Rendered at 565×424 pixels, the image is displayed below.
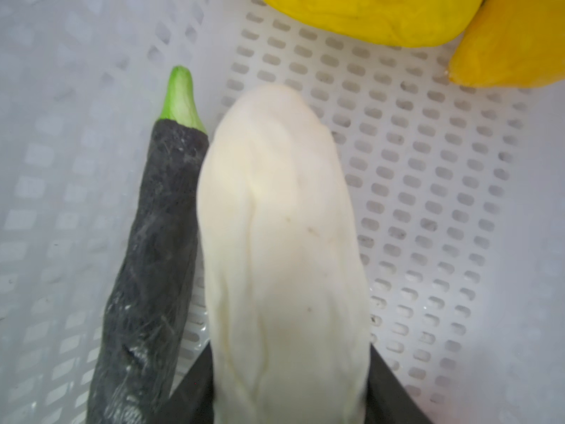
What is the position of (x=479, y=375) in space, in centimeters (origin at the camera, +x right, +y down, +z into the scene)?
(10.8, 8.4, 13.1)

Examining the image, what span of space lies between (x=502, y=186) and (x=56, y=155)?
0.212m

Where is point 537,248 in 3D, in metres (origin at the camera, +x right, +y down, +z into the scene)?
(0.134, 0.018, 0.123)

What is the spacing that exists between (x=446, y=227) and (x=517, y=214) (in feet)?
0.128

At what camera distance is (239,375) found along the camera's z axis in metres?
0.062

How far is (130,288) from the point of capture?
0.106 meters

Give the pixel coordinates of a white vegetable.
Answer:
(282, 227)

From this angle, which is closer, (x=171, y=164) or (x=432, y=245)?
(x=171, y=164)

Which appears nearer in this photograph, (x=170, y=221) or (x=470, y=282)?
(x=170, y=221)

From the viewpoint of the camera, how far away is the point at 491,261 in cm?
13.4

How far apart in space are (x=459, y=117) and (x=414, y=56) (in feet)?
0.138

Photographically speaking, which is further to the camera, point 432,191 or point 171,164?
point 432,191

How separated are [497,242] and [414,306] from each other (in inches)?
2.30

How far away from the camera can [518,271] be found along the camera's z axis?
5.04 inches

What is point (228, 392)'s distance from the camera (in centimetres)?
6.3

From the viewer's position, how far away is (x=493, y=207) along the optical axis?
13.4cm

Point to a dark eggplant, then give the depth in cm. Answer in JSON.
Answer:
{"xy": [157, 239], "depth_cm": 10.7}

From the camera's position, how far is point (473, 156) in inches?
5.27

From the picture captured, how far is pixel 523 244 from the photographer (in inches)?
5.04
